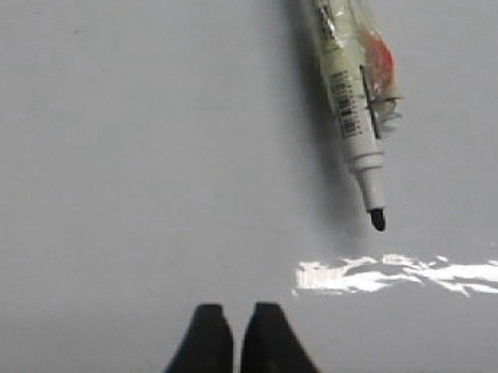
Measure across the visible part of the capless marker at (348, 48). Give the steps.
Real size ≈ 2.0 cm
Edges: (318, 56), (369, 44)
Apparent size = sqrt((369 - 318)^2 + (56 - 44)^2) = 52 px
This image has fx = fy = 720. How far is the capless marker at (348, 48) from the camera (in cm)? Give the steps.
Depth = focal length * real size / apparent size = 720 * 2.0 / 52 = 27.7 cm
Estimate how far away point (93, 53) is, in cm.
29.1
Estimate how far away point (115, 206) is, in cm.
27.7
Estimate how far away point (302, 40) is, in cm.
29.3
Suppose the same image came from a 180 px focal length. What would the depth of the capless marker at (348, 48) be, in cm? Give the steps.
Depth = focal length * real size / apparent size = 180 * 2.0 / 52 = 6.9 cm
